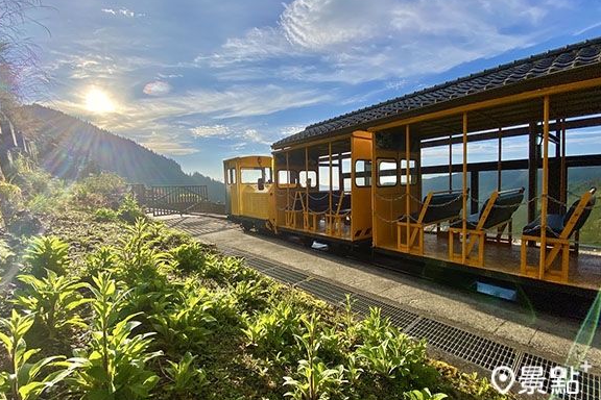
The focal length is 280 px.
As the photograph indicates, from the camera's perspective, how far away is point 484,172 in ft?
20.1

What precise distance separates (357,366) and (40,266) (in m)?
2.90

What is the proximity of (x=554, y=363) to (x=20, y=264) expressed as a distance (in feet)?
16.3

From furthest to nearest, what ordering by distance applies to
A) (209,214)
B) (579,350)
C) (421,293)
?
(209,214), (421,293), (579,350)

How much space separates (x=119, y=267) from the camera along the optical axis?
261 cm

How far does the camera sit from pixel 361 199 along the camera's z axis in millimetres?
6228

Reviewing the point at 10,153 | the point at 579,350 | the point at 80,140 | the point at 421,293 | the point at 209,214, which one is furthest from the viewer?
the point at 80,140

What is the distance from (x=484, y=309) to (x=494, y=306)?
210 mm

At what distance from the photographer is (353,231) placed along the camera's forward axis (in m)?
6.03

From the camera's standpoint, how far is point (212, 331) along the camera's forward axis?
2001mm

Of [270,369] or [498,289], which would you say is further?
[498,289]

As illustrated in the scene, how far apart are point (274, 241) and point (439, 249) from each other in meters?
4.39

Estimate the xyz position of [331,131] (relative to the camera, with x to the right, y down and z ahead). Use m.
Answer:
(0.69, -1.53, 6.34)

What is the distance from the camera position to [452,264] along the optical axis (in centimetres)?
450

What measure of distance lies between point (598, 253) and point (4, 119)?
416 inches

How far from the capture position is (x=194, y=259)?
3.72 meters

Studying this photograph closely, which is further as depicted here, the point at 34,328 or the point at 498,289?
the point at 498,289

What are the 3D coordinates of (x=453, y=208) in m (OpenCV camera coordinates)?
(3.00, 0.18, 5.57)

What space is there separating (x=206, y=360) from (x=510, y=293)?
4422 millimetres

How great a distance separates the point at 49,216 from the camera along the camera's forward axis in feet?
15.9

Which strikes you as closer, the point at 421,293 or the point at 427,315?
the point at 427,315

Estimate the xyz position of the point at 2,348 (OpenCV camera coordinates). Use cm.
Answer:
(-178, 89, 165)

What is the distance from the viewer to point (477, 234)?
4.33 metres
